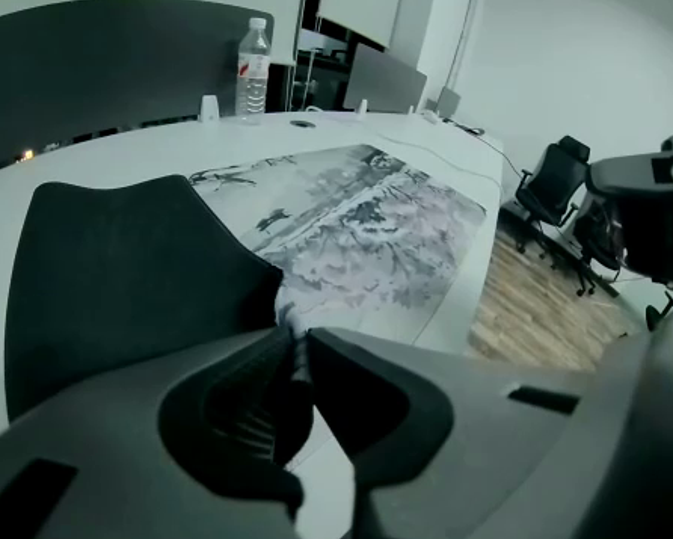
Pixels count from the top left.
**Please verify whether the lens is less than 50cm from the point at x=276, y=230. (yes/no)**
Yes

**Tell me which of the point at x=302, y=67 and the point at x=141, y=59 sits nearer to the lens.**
The point at x=141, y=59

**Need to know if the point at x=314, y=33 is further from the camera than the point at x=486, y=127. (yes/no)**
No

